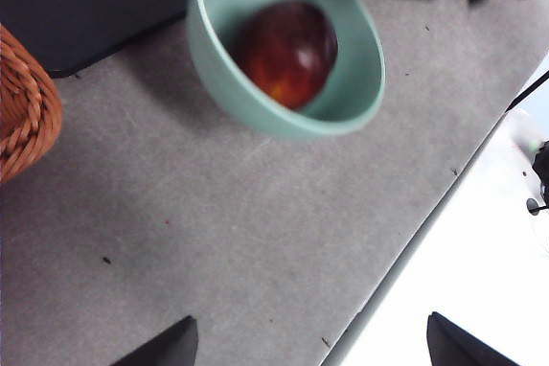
<question>For the next grasp on the plum, shift left or shift right? Return JSON.</question>
<answer>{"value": "left"}</answer>
<question>For the next grasp on the bowl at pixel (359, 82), shift left or shift right? Return JSON.</question>
<answer>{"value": "right"}</answer>
<question>What's the vertical misalignment between the gripper heading and the bowl, seen in the wrist cam, in centimeters? Return JSON. Use signs: + is up.</question>
<answer>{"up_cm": 5.6}</answer>
<question>In the camera's picture, would you move the gripper up or down to point at the plum? Return JSON.</question>
<answer>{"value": "up"}</answer>
